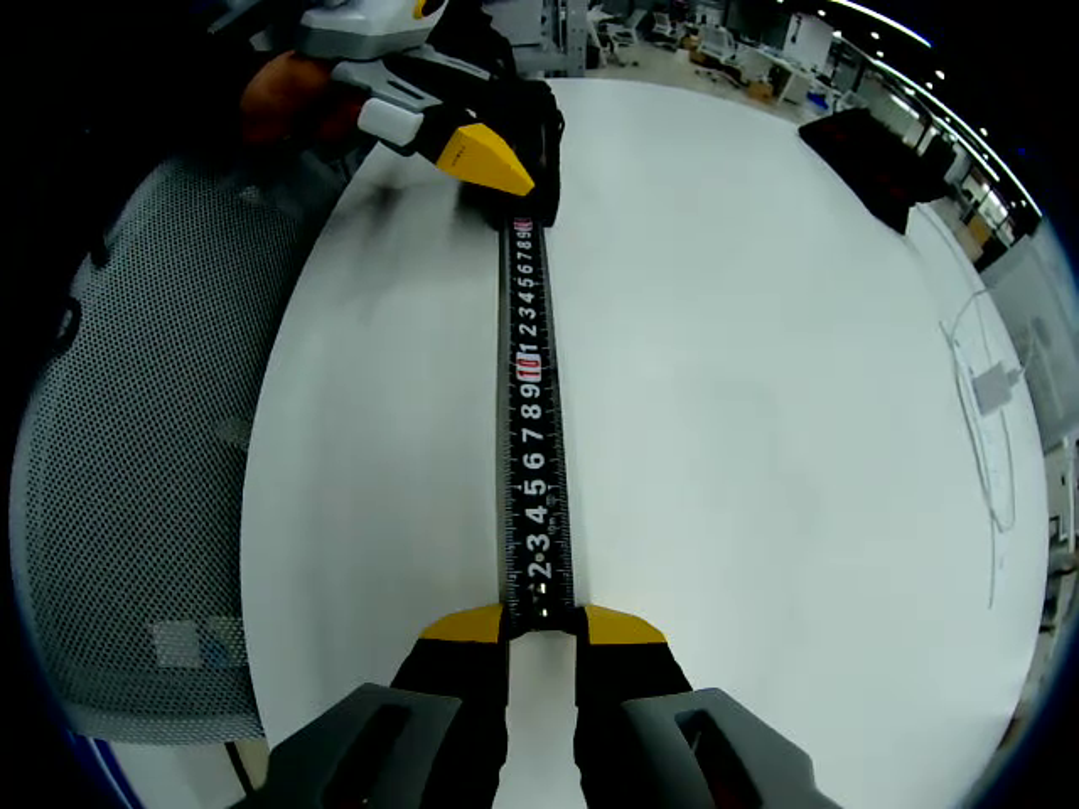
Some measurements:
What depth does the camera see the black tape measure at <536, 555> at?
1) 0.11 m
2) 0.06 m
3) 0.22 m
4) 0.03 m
1
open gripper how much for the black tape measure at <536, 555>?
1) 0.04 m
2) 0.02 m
2
